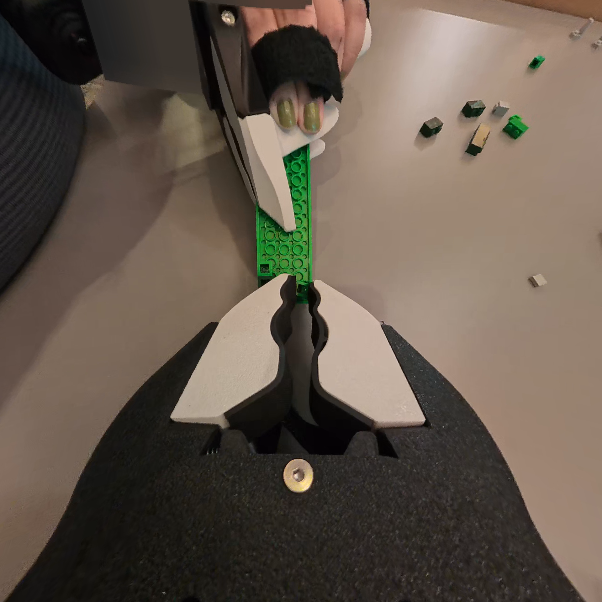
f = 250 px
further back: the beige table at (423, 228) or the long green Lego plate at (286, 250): The beige table
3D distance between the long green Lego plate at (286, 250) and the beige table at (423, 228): 11.2cm
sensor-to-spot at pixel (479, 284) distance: 17.7cm
